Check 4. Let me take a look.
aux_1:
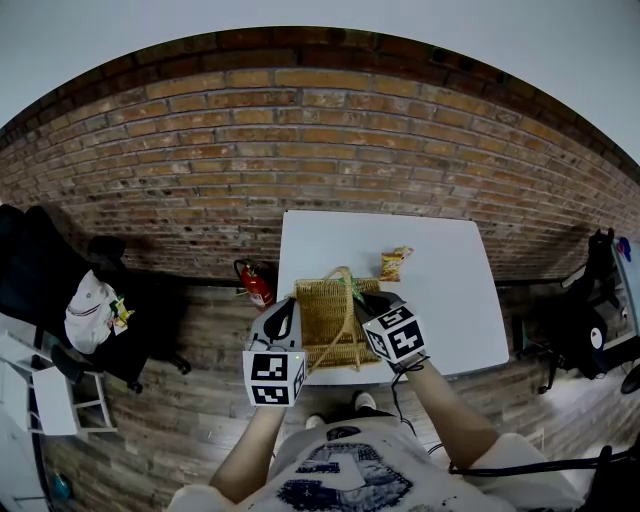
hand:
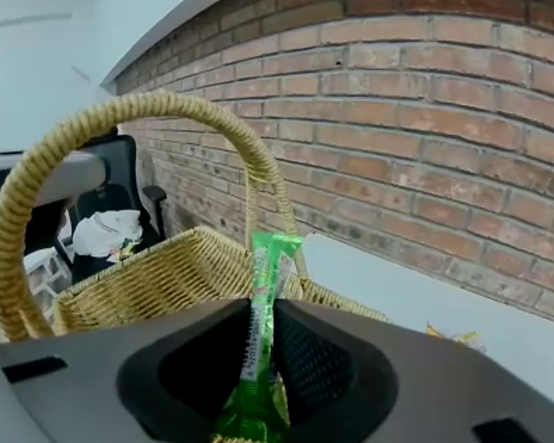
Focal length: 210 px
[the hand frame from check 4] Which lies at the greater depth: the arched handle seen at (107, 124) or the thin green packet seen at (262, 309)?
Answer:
The thin green packet.
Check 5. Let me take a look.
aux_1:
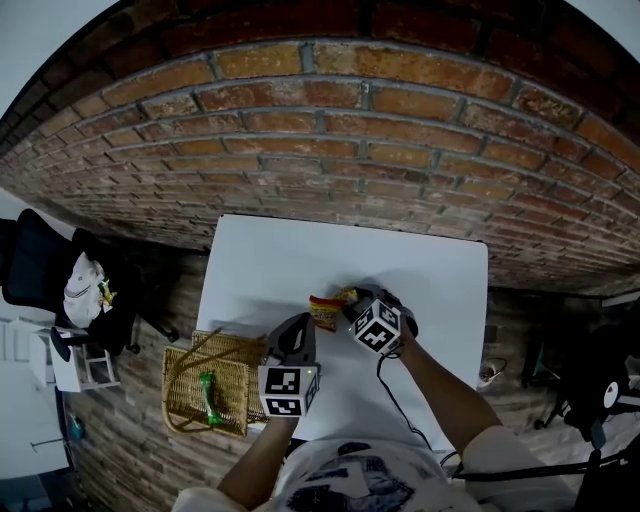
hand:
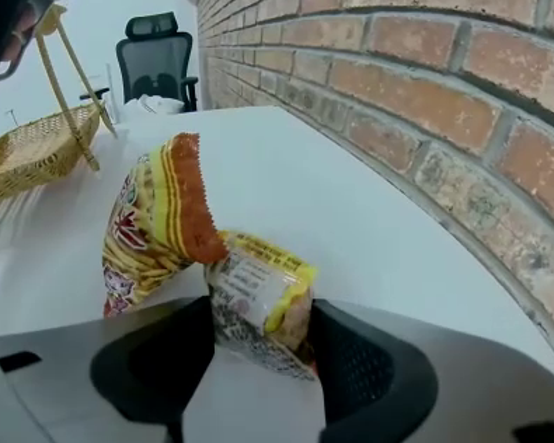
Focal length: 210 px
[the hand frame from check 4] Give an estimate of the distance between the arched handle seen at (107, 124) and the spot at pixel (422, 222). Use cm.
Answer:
52.4 centimetres.
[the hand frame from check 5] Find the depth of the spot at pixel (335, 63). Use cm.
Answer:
25.5 centimetres.
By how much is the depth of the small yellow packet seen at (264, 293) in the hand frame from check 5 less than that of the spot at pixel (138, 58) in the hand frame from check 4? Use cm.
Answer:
82.7 centimetres.
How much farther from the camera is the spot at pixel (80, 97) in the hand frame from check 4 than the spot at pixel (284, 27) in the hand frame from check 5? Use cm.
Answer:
85.8 centimetres.
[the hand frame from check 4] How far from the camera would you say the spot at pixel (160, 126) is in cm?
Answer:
99.4 centimetres.
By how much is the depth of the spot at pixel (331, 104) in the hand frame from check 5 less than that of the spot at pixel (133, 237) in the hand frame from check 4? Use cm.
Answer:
72.0 centimetres.
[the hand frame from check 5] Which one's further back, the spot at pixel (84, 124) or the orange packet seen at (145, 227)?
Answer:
The spot at pixel (84, 124).
